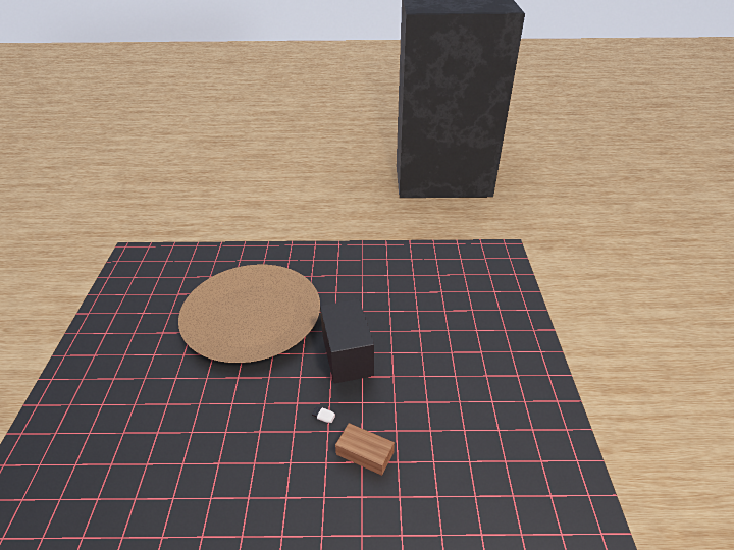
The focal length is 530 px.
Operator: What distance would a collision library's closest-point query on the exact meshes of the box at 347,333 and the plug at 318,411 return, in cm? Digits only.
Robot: 5
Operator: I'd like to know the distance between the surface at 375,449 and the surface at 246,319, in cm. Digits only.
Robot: 33
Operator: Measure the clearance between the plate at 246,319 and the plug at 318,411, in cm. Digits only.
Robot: 11
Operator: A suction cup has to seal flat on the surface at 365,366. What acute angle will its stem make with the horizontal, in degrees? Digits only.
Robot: 0
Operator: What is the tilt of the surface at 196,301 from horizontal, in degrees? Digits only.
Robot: 19
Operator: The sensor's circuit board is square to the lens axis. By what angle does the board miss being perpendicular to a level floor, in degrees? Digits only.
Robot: 41
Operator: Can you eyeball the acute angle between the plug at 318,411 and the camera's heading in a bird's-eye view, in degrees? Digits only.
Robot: 66
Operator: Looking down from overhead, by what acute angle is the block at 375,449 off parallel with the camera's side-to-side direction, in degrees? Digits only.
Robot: 26
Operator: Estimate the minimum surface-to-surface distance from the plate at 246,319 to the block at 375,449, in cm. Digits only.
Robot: 17
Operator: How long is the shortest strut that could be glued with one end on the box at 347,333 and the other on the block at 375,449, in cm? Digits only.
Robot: 9
